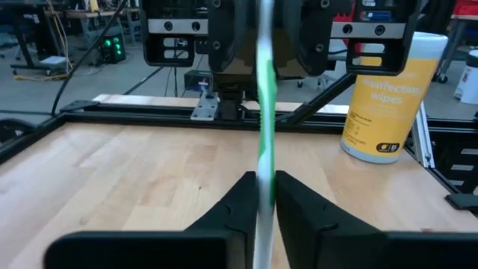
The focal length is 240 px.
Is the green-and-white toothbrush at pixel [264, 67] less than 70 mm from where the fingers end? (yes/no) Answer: yes
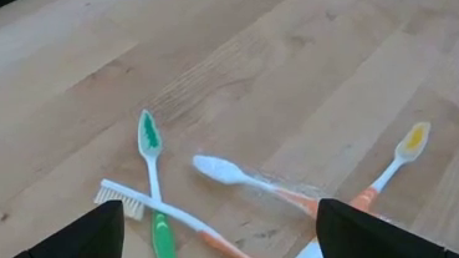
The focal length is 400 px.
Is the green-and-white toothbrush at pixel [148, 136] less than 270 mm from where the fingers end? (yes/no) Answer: yes
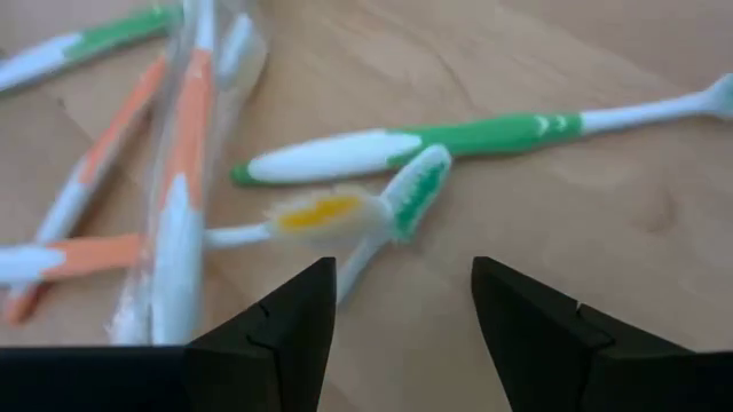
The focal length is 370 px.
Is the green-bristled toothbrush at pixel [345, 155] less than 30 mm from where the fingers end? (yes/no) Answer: no
